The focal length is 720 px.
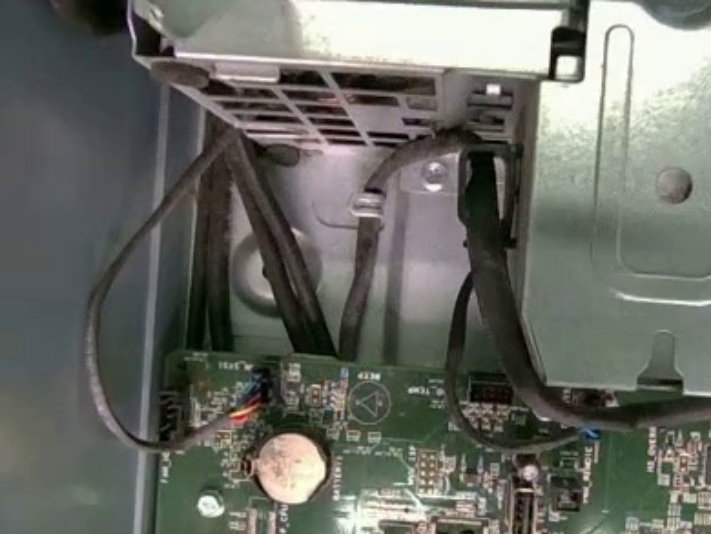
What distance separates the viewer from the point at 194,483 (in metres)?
0.214

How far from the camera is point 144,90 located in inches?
7.76

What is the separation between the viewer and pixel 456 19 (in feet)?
0.410

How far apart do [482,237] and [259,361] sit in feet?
0.325

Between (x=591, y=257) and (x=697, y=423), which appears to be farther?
(x=697, y=423)

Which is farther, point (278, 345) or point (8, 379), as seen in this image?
point (278, 345)

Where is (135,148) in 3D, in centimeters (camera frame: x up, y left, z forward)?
(3.1, 5.6, 19.5)

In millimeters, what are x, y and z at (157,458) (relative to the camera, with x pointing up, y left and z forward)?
(-56, 57, 217)

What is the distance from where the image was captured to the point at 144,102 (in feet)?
0.648

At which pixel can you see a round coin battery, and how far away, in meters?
(290, 465), 0.203 meters

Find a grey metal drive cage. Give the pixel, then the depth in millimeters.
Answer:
(671,163), 118 millimeters

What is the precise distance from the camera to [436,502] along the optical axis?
0.204m

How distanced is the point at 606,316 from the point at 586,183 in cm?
2.3

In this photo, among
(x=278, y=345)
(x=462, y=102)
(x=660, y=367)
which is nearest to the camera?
(x=660, y=367)

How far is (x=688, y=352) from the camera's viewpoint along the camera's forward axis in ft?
0.384

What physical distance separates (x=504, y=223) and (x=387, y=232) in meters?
0.085

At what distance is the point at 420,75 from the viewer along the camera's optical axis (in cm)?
13.1

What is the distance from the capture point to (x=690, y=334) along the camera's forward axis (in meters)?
0.117

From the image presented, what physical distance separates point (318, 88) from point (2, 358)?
0.264 ft
